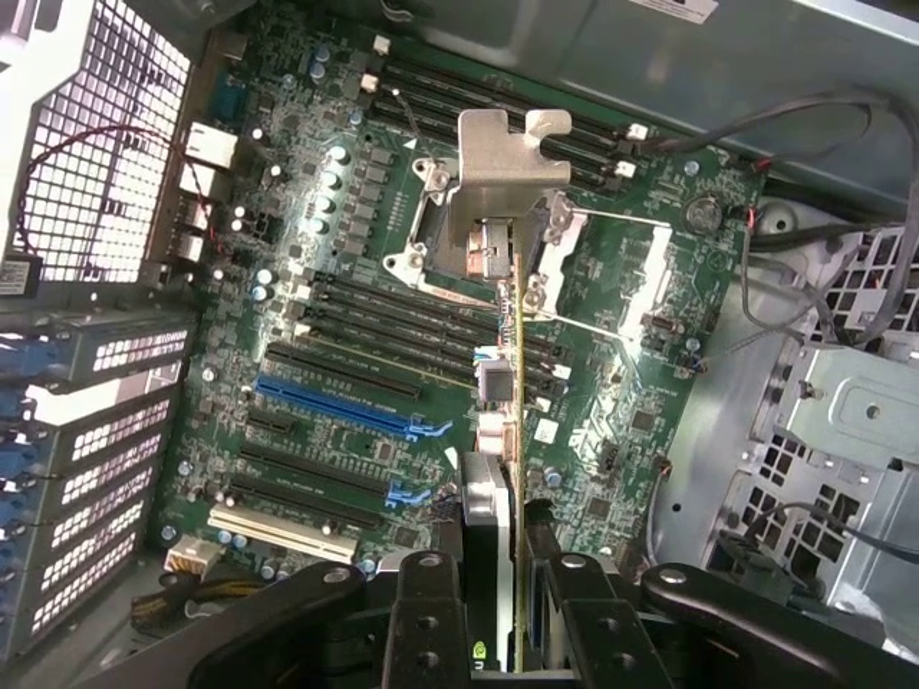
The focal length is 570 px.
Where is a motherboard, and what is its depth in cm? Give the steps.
Location: (333, 408)
Endpoints: (177, 258), (680, 415)
Size in the image = sqrt((680 - 177)**2 + (415 - 258)**2) = 527 px
True size ~ 30.0 cm
Distance = focal length * true size / size in the image = 570 * 30.0 / 527 = 32.4 cm
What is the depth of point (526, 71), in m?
0.31
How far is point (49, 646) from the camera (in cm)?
25.3
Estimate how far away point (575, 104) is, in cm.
31.2
